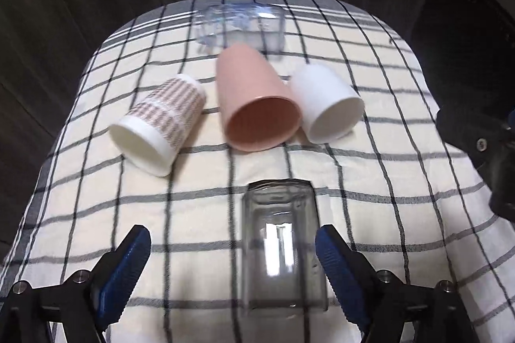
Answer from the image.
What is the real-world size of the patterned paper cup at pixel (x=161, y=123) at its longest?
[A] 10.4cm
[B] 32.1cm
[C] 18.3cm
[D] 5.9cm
A
